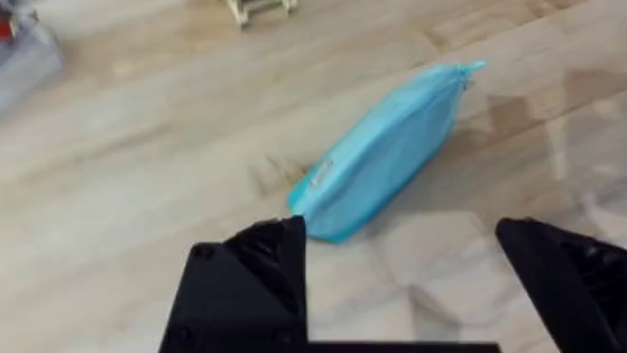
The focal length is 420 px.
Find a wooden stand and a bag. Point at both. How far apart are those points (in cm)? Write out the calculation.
Wooden stand: pixel (282, 0), depth ≈ 55.4 cm
Bag: pixel (380, 155), depth ≈ 39.2 cm
Difference across the image ≈ 24.2 cm
Depth difference = 55.4 - 39.2 = 16.2 cm
Straight-line distance = √(difference across the image² + depth difference²) = √(24.2² + 16.2²) = 29.1 cm
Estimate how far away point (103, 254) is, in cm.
44.0
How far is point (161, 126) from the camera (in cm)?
50.0
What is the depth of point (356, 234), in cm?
44.9
